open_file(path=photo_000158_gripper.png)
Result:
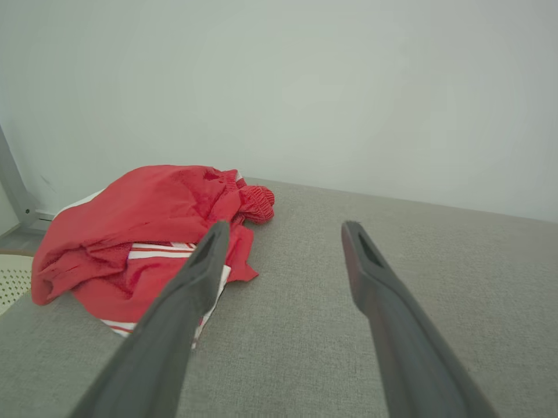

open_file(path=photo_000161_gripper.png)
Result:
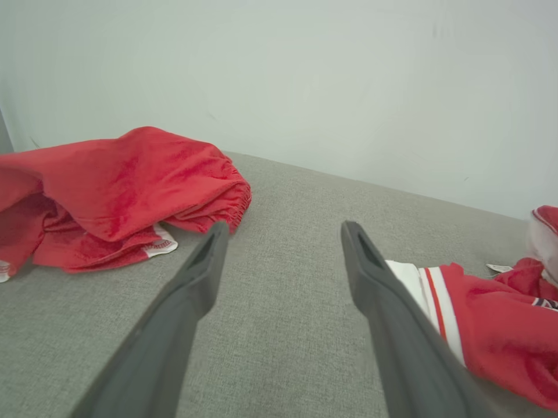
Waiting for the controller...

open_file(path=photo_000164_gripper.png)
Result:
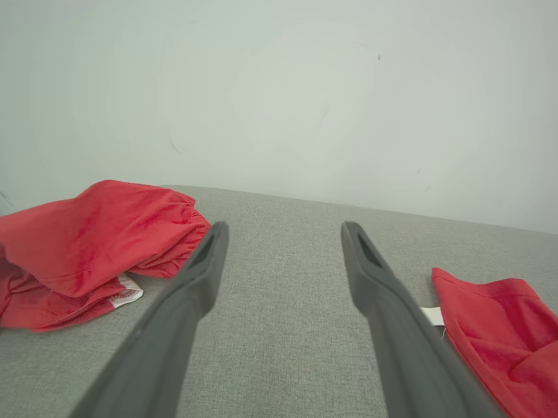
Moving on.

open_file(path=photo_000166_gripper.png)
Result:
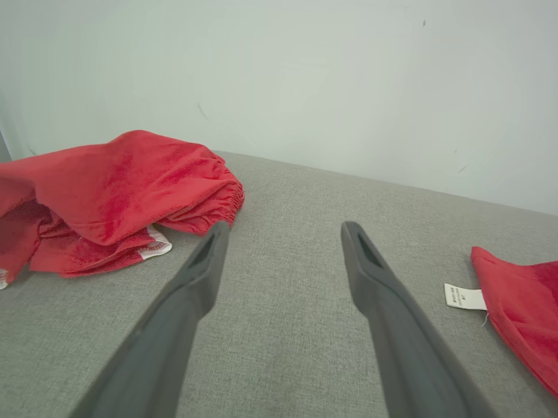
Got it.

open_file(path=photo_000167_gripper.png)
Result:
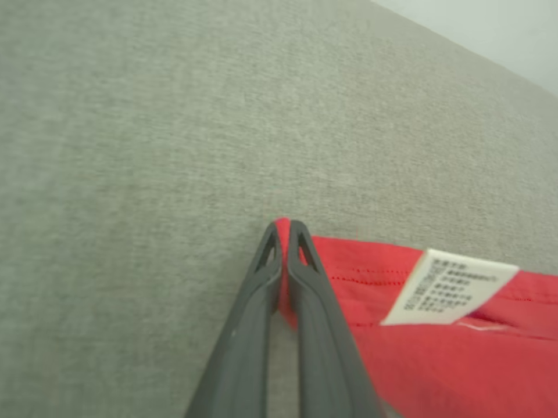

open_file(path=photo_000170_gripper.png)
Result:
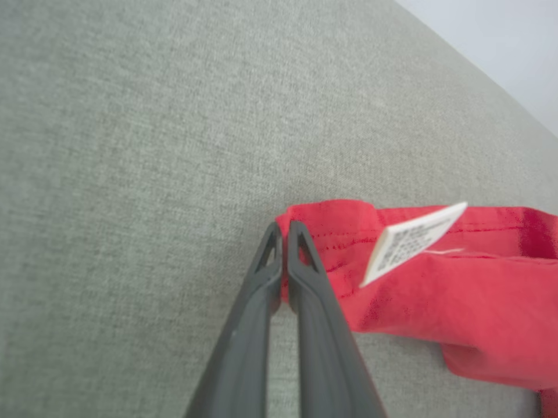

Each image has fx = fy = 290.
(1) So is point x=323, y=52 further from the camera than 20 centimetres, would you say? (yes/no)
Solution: no
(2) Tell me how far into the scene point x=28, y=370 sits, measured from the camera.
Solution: 7.3 centimetres
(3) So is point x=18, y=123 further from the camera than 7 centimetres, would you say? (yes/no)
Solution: yes
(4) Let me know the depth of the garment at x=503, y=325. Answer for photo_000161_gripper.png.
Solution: 18.1 centimetres
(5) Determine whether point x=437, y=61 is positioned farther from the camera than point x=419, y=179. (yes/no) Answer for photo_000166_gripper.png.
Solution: no
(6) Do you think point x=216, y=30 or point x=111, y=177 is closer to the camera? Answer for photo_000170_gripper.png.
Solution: point x=111, y=177
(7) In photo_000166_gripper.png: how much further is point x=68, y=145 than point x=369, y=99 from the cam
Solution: 13.1 centimetres
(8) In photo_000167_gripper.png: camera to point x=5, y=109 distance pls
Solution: 9.2 centimetres
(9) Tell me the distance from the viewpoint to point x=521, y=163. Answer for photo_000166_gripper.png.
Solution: 55.4 centimetres
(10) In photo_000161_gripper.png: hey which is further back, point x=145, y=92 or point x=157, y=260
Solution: point x=145, y=92
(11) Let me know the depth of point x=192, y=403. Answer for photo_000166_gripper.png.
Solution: 16.2 centimetres
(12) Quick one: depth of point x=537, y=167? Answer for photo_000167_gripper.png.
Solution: 20.7 centimetres
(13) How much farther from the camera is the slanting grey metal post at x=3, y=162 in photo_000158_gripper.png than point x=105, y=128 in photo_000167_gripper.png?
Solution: 55.7 centimetres
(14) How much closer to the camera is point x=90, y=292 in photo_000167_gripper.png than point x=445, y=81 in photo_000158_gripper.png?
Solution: 45.1 centimetres
